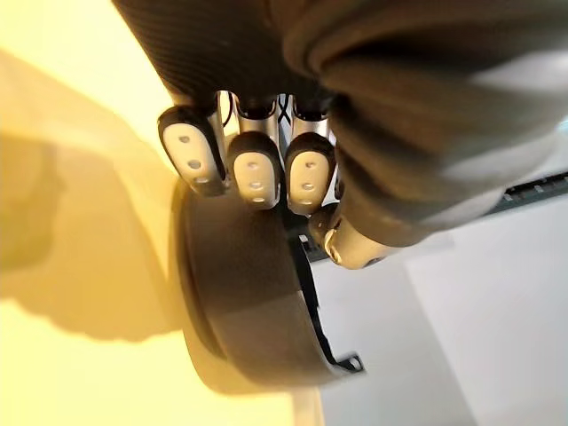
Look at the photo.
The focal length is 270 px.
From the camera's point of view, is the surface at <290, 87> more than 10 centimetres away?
nope
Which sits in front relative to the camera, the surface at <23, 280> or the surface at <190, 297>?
the surface at <23, 280>
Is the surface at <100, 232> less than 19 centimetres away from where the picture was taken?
yep
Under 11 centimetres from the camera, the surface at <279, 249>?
nope
